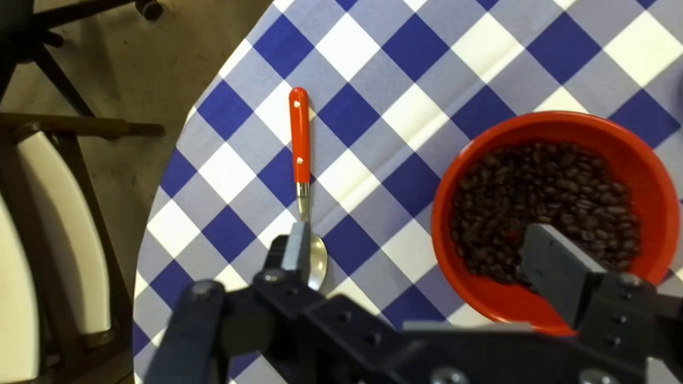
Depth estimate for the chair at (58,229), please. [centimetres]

78.5 centimetres

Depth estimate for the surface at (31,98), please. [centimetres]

124.4 centimetres

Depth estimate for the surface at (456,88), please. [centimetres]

33.1 centimetres

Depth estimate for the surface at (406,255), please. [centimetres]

35.2 centimetres

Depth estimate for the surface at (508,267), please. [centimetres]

33.1 centimetres

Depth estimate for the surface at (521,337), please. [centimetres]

9.5 centimetres

